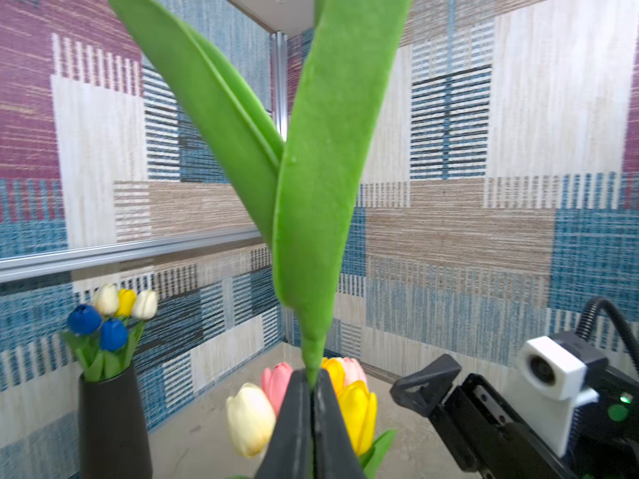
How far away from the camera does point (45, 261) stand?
0.41 m

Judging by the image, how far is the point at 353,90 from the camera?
61 millimetres

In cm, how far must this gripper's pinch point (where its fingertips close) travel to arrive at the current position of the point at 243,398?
14.1

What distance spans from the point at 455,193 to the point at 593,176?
22.5 cm

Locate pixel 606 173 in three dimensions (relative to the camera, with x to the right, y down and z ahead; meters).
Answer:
(0.517, -0.111, 0.502)

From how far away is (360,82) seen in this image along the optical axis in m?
0.06

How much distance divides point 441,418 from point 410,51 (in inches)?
27.33

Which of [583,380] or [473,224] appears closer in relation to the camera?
[583,380]

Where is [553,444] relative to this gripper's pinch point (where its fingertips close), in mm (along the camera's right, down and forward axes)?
(192, 106, 133)

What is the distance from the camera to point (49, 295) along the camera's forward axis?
1.477ft

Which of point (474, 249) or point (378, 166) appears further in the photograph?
point (378, 166)

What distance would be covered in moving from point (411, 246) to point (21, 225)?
776mm

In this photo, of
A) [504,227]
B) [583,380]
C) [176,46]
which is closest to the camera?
[176,46]

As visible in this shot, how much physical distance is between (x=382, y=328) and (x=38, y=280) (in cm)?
76.7

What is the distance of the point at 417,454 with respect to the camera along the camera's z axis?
0.54 meters

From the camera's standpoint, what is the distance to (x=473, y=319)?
2.154 feet

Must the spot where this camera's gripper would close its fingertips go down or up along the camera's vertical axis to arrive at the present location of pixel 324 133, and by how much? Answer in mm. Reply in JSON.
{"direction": "up", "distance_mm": 72}

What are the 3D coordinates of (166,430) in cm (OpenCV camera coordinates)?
(-33.2, 38.8, 58.1)

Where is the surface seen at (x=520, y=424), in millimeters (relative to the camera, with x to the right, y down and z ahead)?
(172, 148, 242)

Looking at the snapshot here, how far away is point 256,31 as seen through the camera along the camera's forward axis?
77.0 cm

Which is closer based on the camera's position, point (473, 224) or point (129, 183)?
point (129, 183)

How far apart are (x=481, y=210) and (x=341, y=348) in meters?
0.56

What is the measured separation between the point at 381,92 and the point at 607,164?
67.2 centimetres

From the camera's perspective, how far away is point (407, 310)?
742 millimetres

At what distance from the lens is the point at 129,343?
0.41 meters

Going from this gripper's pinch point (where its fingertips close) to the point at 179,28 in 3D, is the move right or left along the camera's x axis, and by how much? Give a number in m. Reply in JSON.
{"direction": "left", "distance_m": 0.031}

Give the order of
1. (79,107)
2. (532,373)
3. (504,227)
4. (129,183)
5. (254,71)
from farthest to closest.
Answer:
(254,71), (504,227), (129,183), (79,107), (532,373)
